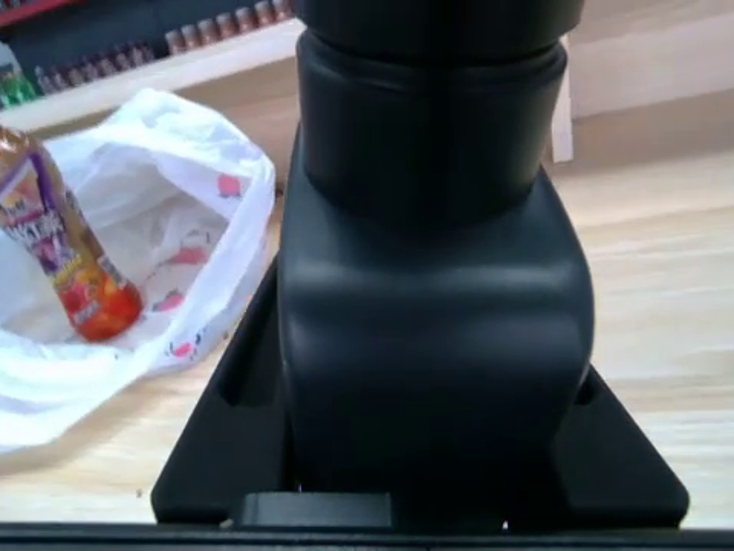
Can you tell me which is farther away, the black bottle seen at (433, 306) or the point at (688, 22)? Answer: The point at (688, 22).
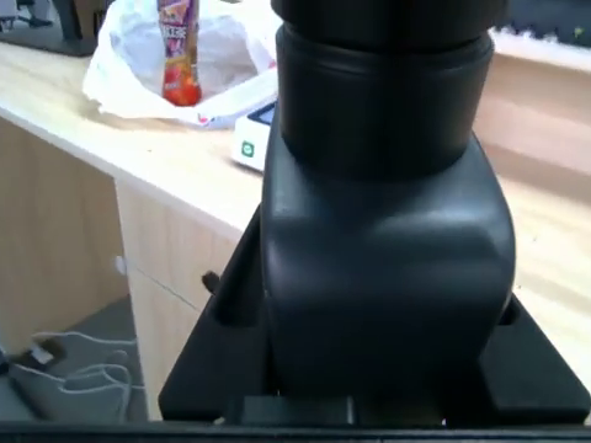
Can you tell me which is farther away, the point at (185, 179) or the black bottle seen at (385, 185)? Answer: The point at (185, 179).
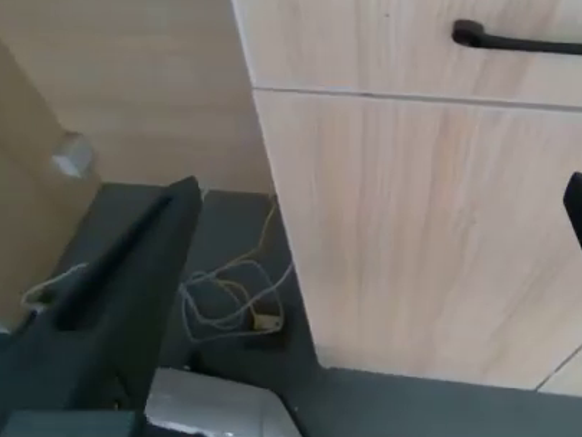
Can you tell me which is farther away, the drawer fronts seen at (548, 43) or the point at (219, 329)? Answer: The point at (219, 329).
